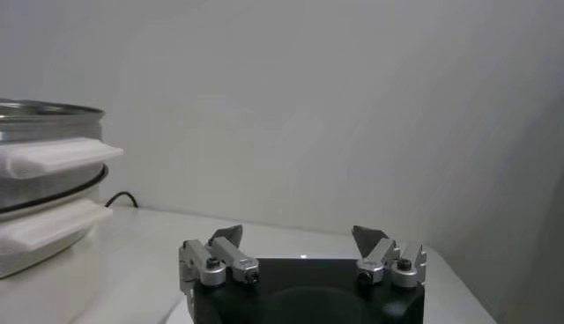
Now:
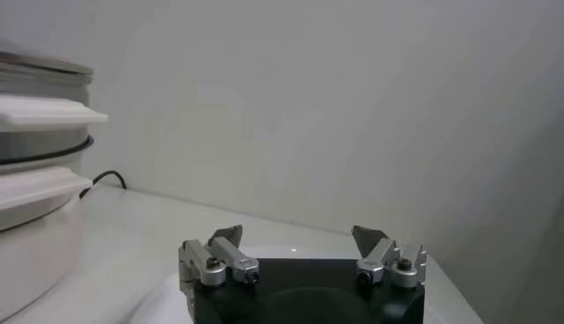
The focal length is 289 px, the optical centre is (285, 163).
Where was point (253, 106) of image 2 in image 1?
[254, 120]
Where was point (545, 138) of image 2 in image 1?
[538, 131]
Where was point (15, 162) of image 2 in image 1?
[45, 201]
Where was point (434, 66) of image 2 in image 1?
[426, 69]
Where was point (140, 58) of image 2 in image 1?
[143, 82]
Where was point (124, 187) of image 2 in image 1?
[136, 206]
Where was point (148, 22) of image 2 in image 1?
[148, 47]
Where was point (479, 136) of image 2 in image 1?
[475, 134]
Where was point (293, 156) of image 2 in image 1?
[296, 165]
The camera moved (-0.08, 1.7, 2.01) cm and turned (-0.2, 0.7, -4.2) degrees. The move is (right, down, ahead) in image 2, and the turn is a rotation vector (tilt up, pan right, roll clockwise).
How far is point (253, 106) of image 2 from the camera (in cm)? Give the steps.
In image 1: (254, 120)
Lens distortion: small
Without the rotation = (254, 120) rotated by (0.2, -0.7, 4.2) degrees = (254, 117)
Parallax in y = 117 - 106 = 11 px
Pixels from centre = 117 - 163 = -46 px
Depth = (focal length · move down - pixels from centre · move ahead) / parallax = (289 · 1.7 - (-46) · 2.01) / 11 = (491.3 - (-92.46)) / 11 = 583.76 / 11 = 53.1 cm
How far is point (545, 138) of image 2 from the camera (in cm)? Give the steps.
In image 1: (538, 131)
Lens distortion: small
Without the rotation = (538, 131) rotated by (0.2, -0.7, 4.2) degrees = (534, 149)
Parallax in x = 534 - 545 = -11 px
Pixels from centre = 534 - 285 = 249 px
Depth = (focal length · move right - pixels from centre · move ahead) / parallax = (289 · (-0.08) - 249 · 2.01) / (-11) = (-23.12 - 500.49) / (-11) = -523.61 / (-11) = 47.6 cm
